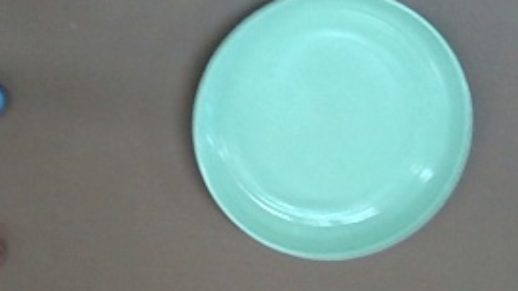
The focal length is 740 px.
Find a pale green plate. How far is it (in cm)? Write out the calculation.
Pixel: (334, 101)
Endpoints: (234, 221), (429, 26)
Size in the image = √((429 − 234)² + (221 − 26)²) = 276 px
Real size ≈ 19.7 cm
Distance = focal length × real size ÷ size in the image = 740 × 19.7 ÷ 276 = 52.8 cm
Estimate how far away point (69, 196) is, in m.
0.553
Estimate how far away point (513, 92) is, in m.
0.546
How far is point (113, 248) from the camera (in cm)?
55.9
